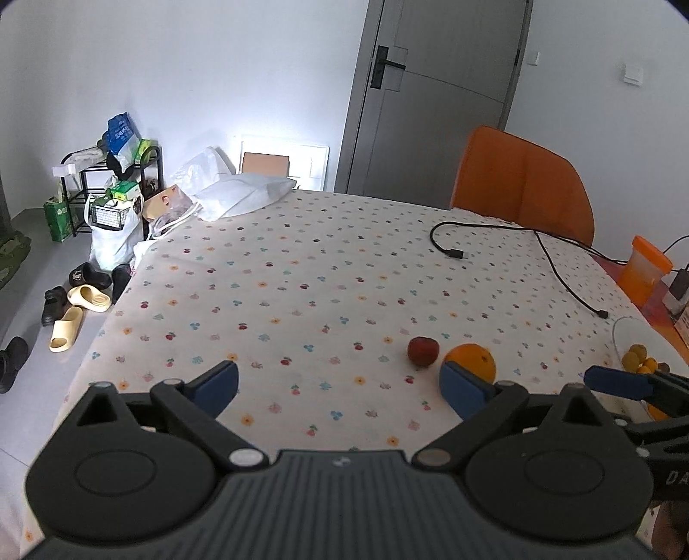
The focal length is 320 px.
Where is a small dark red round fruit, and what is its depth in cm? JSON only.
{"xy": [422, 350], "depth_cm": 22.6}
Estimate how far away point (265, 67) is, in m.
1.29
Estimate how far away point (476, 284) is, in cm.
34.5
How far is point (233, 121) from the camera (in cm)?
144.8
